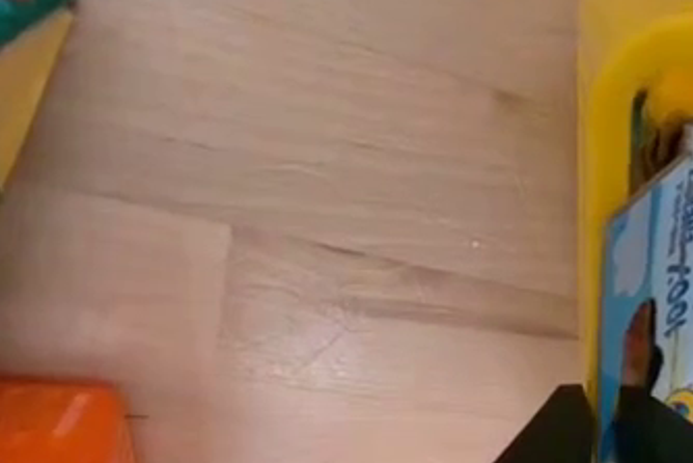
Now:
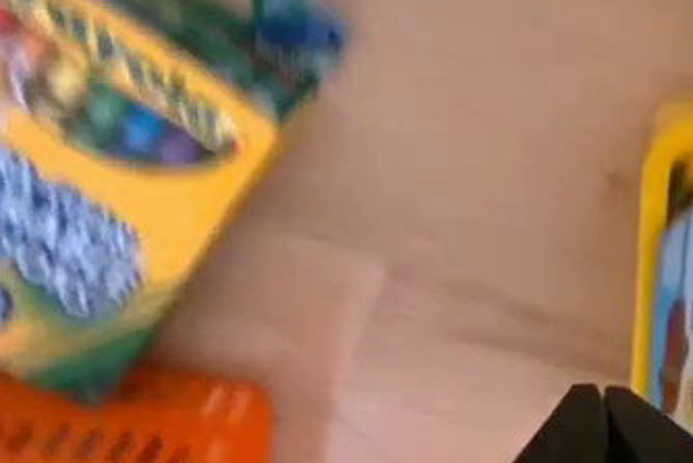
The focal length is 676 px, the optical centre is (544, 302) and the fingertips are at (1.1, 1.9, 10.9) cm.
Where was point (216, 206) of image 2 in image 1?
out of view
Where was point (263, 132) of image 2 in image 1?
out of view
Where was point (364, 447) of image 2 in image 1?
[254, 440]
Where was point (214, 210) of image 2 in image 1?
out of view
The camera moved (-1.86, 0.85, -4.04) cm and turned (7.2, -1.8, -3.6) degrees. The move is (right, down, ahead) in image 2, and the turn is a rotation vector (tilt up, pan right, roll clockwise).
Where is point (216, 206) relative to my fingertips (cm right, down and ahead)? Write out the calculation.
Match in image 1: out of view, so can't triangulate
Estimated depth ≈ 14.8 cm
Right of the camera = (x - centre x) · depth / focal length = (216 - 544) · 14.8 / 676 = -7.2 cm
Down from the camera = (y - centre y) · depth / focal length = (206 - 302) · 14.8 / 676 = -2.1 cm
Offset = (right, down, depth) - fingertips = (-7.2, -2.1, 14.8) - (1.1, 1.9, 10.9) = (-8.3, -4.0, 3.9) cm
Between the fingers? no
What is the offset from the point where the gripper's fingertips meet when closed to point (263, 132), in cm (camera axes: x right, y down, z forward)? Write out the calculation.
Match in image 1: out of view, so can't triangulate
Estimated depth ≈ 14.0 cm
Right of the camera = (x - centre x) · depth / focal length = (263 - 544) · 14.0 / 676 = -5.8 cm
Down from the camera = (y - centre y) · depth / focal length = (132 - 302) · 14.0 / 676 = -3.5 cm
Offset = (right, down, depth) - fingertips = (-5.8, -3.5, 14.0) - (1.1, 1.9, 10.9) = (-6.9, -5.4, 3.1) cm
Between the fingers? no
